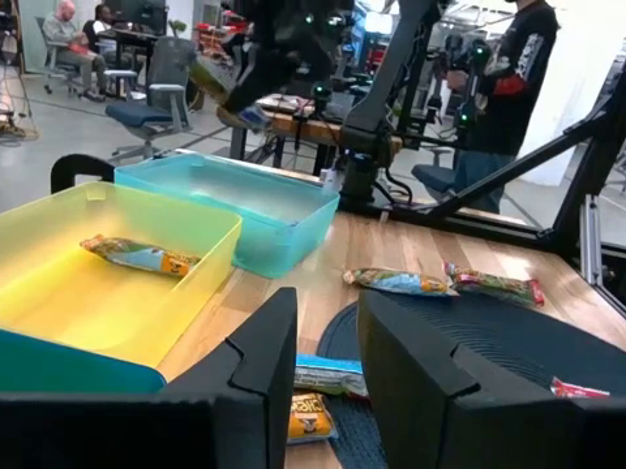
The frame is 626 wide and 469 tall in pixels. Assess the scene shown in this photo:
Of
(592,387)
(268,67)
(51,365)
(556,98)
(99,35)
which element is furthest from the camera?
(99,35)

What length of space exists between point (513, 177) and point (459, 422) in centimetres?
73.2

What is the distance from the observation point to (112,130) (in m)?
4.330

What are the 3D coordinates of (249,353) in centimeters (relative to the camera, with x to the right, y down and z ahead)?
(-1.0, 2.0, 6.9)

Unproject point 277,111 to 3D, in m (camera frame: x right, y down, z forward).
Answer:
(-0.164, -0.559, 1.918)

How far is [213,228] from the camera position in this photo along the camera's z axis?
0.466m

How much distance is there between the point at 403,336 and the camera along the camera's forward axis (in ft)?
0.254

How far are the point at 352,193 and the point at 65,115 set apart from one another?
4.903 m

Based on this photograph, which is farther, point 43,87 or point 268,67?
point 43,87

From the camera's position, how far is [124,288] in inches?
16.04

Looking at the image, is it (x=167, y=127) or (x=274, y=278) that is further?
(x=167, y=127)

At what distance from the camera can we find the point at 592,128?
67.0 cm

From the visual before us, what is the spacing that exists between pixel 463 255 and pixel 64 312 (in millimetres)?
541

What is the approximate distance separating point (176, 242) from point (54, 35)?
522.3 cm

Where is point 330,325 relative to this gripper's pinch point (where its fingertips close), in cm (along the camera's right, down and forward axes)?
(1.1, 7.0, 31.0)

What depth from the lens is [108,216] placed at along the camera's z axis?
1.585ft

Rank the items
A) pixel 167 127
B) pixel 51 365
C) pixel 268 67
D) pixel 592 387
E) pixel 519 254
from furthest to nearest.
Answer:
pixel 167 127 > pixel 519 254 > pixel 268 67 > pixel 592 387 > pixel 51 365

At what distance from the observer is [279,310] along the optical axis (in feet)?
0.291

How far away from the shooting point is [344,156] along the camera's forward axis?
2.467 feet

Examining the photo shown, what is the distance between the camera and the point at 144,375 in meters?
0.219

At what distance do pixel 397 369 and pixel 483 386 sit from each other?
0.019 m

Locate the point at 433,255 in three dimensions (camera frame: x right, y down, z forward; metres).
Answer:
(0.179, 0.032, 0.636)

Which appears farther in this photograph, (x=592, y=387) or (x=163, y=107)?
(x=163, y=107)

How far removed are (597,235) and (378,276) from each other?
427mm

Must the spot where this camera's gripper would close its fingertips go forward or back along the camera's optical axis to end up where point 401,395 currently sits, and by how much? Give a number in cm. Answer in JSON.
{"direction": "back", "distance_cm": 3.4}

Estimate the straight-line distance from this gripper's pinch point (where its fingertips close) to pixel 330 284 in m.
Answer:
0.388

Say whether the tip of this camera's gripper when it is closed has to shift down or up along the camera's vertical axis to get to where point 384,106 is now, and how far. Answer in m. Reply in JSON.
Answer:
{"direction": "up", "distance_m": 0.229}
